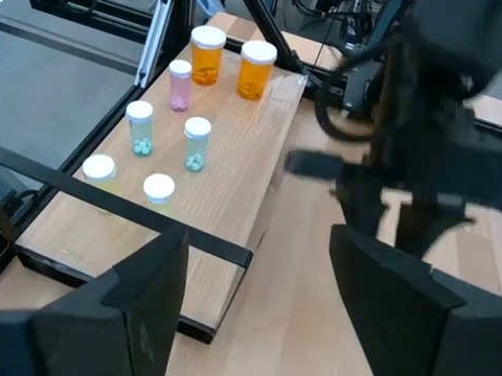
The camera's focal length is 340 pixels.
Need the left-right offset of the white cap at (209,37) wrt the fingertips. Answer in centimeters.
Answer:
It's 3.6cm to the left.
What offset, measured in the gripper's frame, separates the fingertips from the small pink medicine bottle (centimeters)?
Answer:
6.8cm to the left, 4.7cm up and 32.4cm forward to get there.
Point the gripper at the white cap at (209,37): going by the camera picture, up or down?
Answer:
In the picture, up.
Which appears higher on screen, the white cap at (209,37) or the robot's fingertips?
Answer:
In the frame, the white cap at (209,37) appears higher than the robot's fingertips.
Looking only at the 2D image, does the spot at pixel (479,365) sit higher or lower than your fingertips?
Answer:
In the 2D image, the spot at pixel (479,365) appears lower than the fingertips.
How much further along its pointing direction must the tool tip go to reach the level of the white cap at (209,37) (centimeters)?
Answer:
It's 38.5cm.
